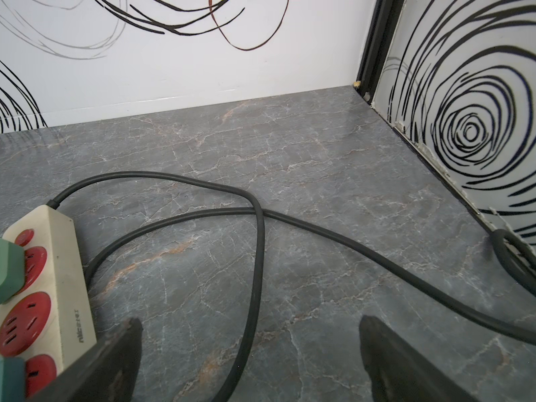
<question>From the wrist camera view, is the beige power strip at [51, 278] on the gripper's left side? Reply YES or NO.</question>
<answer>YES.</answer>
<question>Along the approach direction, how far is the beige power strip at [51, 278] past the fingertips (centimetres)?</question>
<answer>The gripper's remaining advance to be level with the beige power strip at [51, 278] is 6.0cm.</answer>
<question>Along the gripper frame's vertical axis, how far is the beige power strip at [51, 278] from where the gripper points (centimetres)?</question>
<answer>For the arm to point straight at the beige power strip at [51, 278], its up/down shift in the gripper frame is 3.5cm down.</answer>
